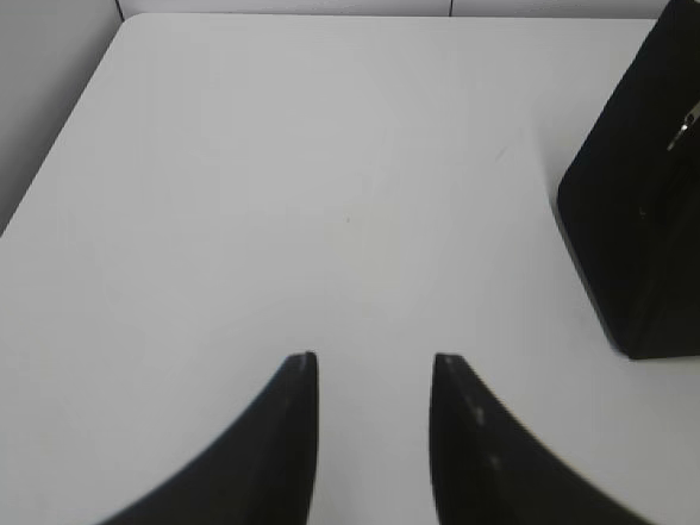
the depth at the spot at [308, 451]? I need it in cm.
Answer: 10.6 cm
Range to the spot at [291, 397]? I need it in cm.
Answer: 9.8 cm
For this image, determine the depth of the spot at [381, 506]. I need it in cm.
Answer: 30.0 cm
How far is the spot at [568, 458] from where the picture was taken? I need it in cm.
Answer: 31.8 cm
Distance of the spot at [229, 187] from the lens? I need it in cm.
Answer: 44.5 cm
